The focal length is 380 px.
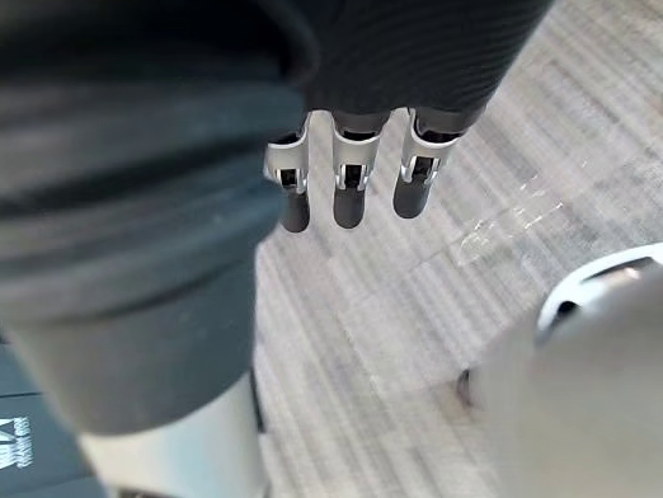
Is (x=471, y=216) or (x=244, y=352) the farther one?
(x=471, y=216)

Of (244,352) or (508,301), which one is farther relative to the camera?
(508,301)

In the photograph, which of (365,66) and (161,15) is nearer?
(161,15)

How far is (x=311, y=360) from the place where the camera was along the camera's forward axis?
620mm

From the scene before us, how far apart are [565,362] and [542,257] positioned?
42.6 centimetres

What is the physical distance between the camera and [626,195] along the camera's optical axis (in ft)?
1.615

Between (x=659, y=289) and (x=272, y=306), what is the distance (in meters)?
0.591

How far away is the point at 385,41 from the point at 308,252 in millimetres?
601

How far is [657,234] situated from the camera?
1.551ft

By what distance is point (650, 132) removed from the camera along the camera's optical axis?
0.493 metres

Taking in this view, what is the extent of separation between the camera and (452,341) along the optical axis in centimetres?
54.2

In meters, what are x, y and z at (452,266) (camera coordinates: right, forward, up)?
(0.176, 0.561, -0.025)

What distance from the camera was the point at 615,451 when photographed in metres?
0.122

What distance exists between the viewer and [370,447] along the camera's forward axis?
0.558 m

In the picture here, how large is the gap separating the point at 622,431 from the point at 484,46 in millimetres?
124

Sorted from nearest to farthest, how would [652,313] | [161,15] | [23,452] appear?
1. [161,15]
2. [652,313]
3. [23,452]

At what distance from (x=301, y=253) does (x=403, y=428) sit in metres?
0.313

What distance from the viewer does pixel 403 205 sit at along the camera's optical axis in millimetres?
169

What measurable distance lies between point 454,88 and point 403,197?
8.5 cm

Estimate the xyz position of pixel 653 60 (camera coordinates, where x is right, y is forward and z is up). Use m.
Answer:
(0.429, 0.506, 0.252)

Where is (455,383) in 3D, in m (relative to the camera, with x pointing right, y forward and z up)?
(0.169, 0.530, -0.183)

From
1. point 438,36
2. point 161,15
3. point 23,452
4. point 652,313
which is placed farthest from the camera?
point 23,452

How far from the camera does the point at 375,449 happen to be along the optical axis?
1.821 feet
